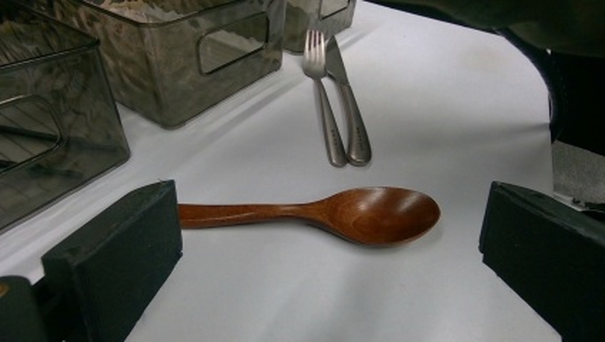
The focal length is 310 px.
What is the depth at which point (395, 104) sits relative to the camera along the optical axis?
29.8cm

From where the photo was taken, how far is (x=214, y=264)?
0.524 ft

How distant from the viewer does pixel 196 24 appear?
0.672ft

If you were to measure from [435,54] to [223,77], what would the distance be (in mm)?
292

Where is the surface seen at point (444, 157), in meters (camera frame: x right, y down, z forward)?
(0.113, -0.011, 0.247)

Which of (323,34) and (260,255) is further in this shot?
(323,34)

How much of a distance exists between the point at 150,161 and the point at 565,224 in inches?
8.37

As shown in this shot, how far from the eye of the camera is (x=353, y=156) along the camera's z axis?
22.8cm

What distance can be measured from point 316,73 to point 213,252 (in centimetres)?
22.2

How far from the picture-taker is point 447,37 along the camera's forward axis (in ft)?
1.49

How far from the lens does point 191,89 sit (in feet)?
0.75

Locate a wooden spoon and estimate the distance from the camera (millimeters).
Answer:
[336, 213], 182 millimeters

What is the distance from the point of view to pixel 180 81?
8.53 inches

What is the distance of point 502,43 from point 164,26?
0.49 meters

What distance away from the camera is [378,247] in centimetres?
17.9

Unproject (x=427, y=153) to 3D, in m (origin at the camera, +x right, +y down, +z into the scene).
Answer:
(0.100, -0.015, 0.249)

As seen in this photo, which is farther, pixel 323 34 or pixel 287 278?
pixel 323 34

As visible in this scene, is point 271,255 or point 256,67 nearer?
point 271,255

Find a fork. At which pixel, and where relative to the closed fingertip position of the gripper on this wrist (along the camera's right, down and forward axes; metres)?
[318,93], offset (0.006, -0.082, 0.181)

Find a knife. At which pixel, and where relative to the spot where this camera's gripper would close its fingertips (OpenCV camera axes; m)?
(350,104), offset (0.033, -0.067, 0.163)
